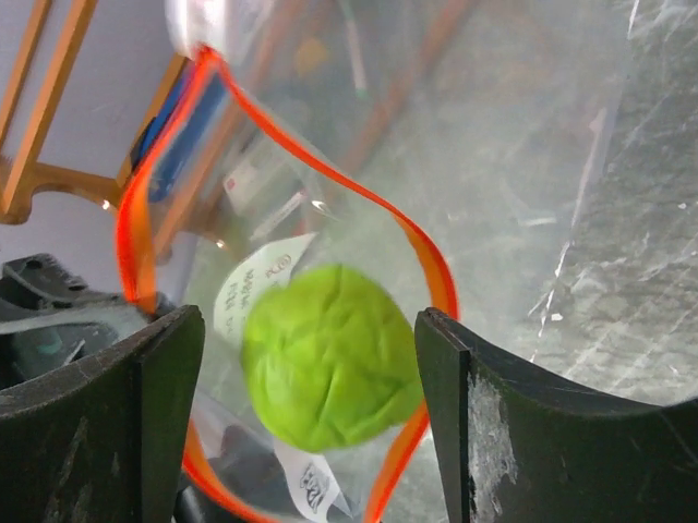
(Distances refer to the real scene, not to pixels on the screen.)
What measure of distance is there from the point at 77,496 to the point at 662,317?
39.7 cm

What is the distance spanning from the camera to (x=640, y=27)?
1.257 feet

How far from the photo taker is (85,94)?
0.55m

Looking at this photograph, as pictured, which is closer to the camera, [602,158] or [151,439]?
[151,439]

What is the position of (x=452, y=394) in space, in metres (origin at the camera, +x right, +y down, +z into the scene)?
(0.022, 0.029, 0.105)

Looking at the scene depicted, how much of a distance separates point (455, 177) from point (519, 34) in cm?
14.0

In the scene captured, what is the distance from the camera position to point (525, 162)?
1.408 ft

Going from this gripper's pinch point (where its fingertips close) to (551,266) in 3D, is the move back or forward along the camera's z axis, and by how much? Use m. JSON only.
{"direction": "forward", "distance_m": 0.260}

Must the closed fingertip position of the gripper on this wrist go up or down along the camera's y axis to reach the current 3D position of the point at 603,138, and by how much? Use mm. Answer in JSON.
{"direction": "up", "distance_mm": 118}

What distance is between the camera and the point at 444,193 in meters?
0.47

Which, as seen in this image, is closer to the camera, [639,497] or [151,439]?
[639,497]

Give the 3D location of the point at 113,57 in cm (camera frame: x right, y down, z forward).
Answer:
(-28.6, -24.9, 55.6)

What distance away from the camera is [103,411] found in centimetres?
8.1

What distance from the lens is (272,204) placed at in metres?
0.57

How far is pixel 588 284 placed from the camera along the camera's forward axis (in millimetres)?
391

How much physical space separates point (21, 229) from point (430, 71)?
50.0 cm

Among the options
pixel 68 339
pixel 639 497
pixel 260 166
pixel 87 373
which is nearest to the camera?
pixel 639 497

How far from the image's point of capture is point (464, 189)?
46.1 cm

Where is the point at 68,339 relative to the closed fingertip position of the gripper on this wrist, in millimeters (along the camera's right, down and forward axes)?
(-83, 9, 8)

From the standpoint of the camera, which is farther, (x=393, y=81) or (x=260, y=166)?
(x=260, y=166)

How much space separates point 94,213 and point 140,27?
0.787ft

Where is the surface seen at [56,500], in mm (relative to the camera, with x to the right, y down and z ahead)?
(-44, 36, 68)

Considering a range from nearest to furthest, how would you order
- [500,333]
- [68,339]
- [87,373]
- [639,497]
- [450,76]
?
1. [639,497]
2. [87,373]
3. [68,339]
4. [500,333]
5. [450,76]

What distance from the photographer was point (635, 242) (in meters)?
0.37

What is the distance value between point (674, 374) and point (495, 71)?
29.7 cm

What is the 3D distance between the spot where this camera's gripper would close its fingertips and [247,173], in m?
0.46
